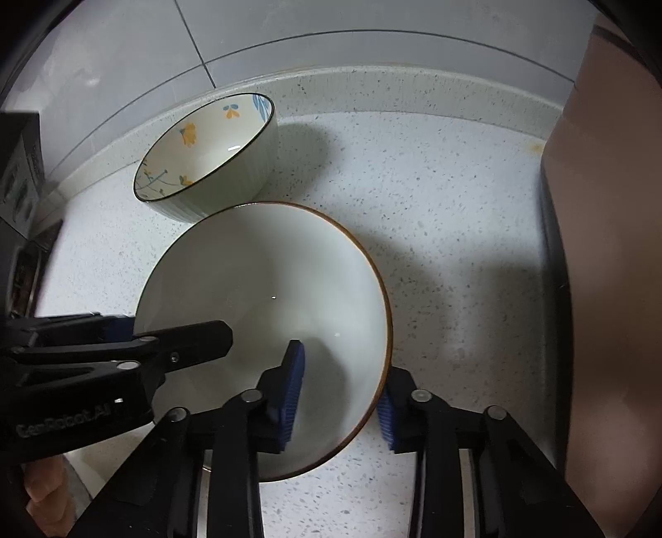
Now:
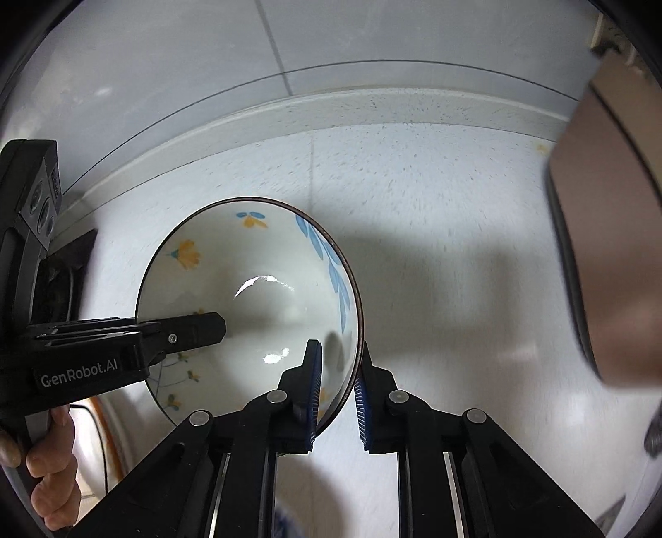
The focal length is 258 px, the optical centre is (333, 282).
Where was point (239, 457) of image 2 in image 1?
on the gripper
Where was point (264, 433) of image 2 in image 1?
on the gripper
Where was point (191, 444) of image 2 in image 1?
on the gripper
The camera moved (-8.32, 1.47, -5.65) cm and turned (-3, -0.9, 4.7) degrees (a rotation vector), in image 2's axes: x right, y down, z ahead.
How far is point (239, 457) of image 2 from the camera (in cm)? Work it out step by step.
Same point in image 1: it moves with the camera, so can't triangulate
Estimated depth ≈ 5.2 cm
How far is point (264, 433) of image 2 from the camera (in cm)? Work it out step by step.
Same point in image 1: it moves with the camera, so can't triangulate
Estimated depth ≈ 6.1 cm
